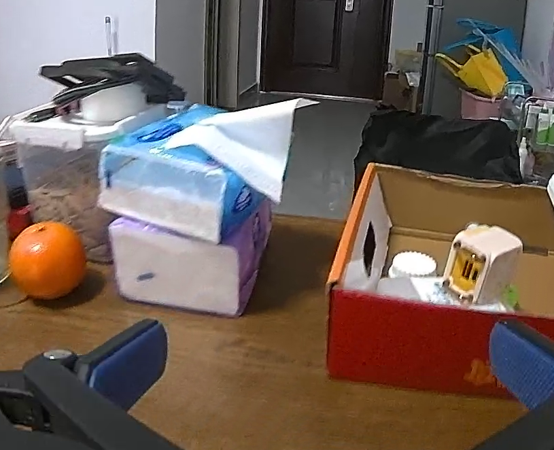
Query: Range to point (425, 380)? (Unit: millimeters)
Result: approximately 295 mm
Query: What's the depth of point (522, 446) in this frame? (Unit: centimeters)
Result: approximately 6.3 cm
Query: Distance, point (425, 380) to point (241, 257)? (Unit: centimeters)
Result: approximately 15.2 cm
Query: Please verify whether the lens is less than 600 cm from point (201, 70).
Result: yes
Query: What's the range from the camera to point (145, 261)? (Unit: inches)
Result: approximately 14.3 in
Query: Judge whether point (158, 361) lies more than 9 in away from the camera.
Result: no
